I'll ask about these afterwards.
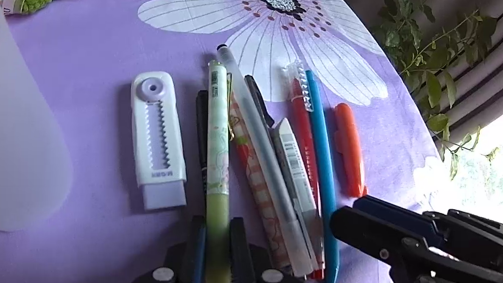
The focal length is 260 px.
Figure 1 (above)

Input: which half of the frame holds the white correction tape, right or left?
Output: left
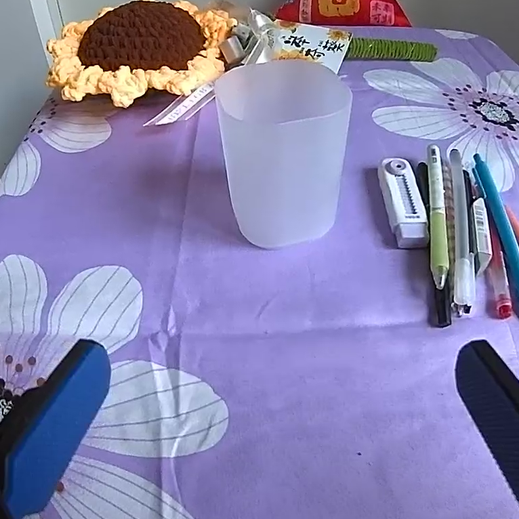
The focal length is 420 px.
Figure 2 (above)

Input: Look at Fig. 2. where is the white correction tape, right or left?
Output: right
